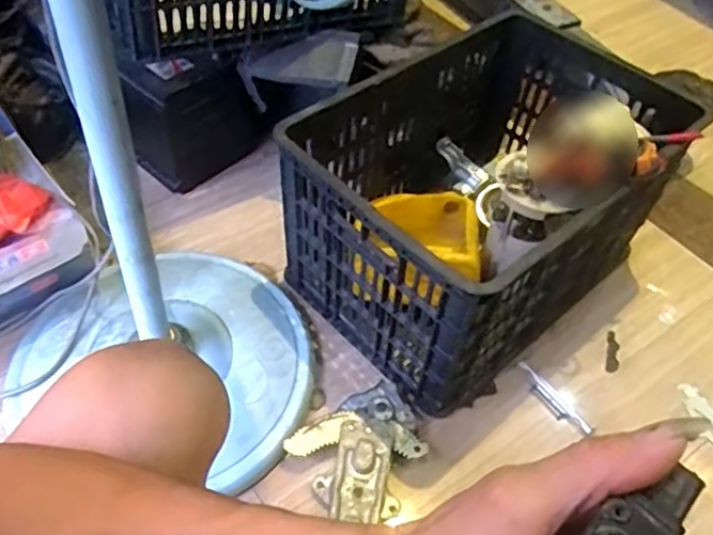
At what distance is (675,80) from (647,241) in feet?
1.10

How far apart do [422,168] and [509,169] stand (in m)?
0.28

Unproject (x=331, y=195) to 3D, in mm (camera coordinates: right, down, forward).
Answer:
(-29, -82, 735)

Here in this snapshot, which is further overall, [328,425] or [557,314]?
[557,314]

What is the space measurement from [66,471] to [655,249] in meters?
0.98

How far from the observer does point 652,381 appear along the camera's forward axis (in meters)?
0.89

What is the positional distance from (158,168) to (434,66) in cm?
45.2

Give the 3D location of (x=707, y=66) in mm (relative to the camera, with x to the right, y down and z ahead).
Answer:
(742, -426, 1387)

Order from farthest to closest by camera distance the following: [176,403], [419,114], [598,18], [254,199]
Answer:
[598,18] → [254,199] → [419,114] → [176,403]

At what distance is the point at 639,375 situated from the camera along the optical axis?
2.927 ft

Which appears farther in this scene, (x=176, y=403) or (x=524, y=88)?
(x=524, y=88)

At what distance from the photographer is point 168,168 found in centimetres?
101.8

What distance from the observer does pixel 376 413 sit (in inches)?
31.82

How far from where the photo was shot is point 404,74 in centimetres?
87.0

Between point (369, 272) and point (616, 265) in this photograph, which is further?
point (616, 265)

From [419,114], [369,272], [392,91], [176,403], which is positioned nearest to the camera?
[176,403]

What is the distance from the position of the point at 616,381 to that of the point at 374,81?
0.52m

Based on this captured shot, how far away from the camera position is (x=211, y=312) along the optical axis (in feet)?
2.89

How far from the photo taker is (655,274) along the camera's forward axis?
39.66 inches

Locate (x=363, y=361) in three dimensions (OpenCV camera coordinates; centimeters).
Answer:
(1.0, 12.9, 88.2)

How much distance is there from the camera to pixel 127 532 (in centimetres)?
26.1

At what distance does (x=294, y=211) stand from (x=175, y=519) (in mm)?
594

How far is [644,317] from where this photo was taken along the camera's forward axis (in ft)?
3.13
